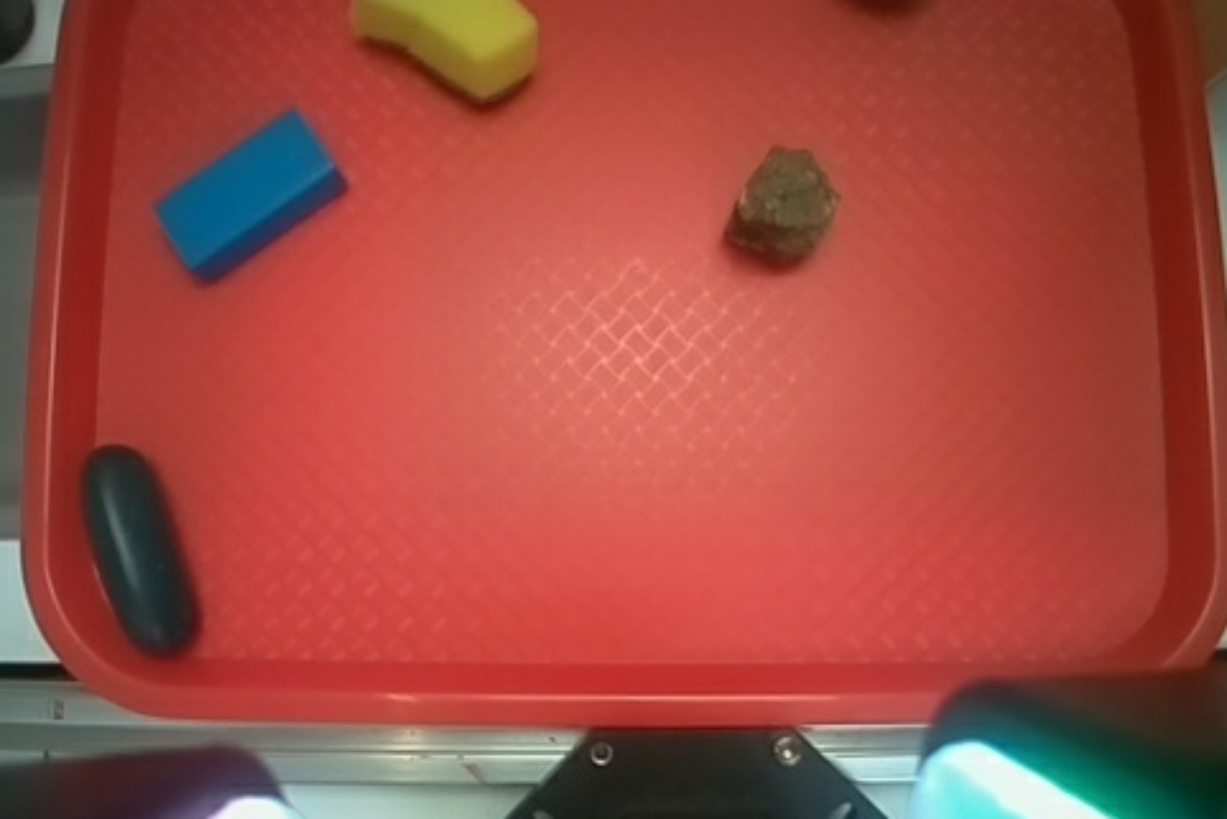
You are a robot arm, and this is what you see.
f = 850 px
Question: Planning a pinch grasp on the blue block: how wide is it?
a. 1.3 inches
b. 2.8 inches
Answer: a

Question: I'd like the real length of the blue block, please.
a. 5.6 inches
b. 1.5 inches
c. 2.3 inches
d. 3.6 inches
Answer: c

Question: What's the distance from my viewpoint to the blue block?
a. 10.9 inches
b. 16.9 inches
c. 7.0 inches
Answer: a

